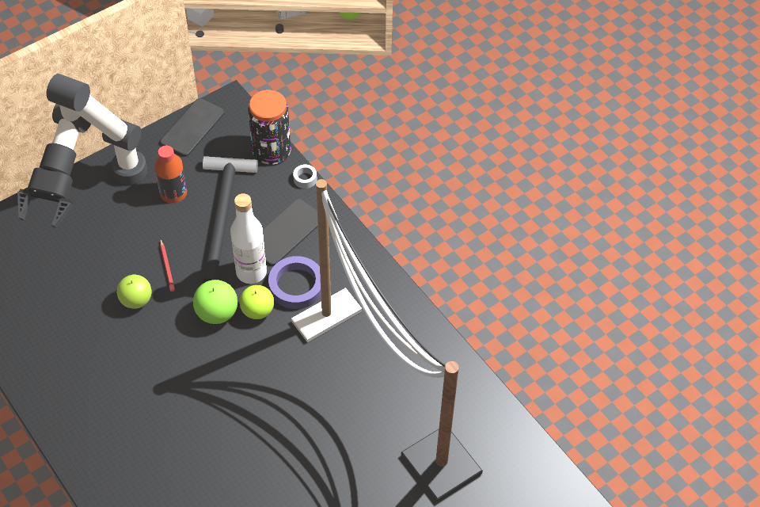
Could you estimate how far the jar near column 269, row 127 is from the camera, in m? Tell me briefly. Maybe 2.70 m.
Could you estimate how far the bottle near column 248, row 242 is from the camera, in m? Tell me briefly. Maybe 2.53 m.
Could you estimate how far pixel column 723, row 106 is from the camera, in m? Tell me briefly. Maybe 3.77 m.
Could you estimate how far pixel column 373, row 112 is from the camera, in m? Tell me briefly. Maybe 3.74 m.
